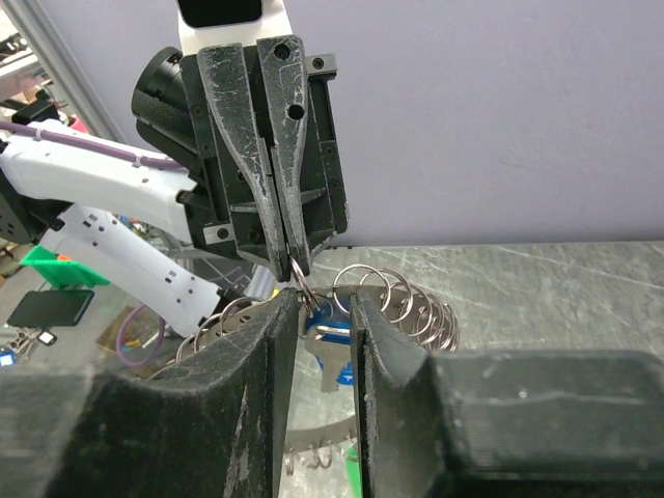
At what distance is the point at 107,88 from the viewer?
65.0cm

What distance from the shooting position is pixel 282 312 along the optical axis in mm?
117

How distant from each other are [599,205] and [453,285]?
0.268 m

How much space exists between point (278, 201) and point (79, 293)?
820mm

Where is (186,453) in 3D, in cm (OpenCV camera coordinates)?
(-2.0, 2.7, 5.2)

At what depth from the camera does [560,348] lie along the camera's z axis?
55.1 centimetres

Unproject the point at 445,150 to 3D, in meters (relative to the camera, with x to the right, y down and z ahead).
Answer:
(0.163, -0.146, 0.627)

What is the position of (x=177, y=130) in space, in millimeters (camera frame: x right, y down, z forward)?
(-109, -78, 275)

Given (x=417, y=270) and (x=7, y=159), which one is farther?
(x=417, y=270)

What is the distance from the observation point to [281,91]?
0.189m

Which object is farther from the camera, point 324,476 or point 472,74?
point 472,74

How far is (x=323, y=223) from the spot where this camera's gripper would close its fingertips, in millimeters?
72

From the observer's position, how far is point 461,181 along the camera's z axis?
66.0 centimetres

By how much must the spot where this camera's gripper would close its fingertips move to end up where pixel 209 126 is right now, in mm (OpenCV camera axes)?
(-63, -77, 55)

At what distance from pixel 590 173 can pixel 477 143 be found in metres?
0.181

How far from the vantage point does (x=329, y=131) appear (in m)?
0.232

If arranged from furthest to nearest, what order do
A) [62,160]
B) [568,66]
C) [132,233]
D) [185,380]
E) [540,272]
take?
[540,272] → [568,66] → [132,233] → [62,160] → [185,380]

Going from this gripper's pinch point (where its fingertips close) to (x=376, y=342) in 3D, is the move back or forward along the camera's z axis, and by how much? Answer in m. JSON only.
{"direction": "back", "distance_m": 0.059}

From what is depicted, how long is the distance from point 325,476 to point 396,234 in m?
0.428

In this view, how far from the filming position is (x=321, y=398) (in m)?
0.565

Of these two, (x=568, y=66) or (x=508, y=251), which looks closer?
(x=568, y=66)

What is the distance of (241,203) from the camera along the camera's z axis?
0.206 meters

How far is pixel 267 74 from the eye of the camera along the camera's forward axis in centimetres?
19.0

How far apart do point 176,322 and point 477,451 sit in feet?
1.669

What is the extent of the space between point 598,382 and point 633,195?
747 mm

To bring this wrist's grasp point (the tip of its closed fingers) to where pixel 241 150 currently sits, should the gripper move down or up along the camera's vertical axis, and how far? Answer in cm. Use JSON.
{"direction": "up", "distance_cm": 5.8}

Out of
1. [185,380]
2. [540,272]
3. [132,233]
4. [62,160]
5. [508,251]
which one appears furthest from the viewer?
[508,251]
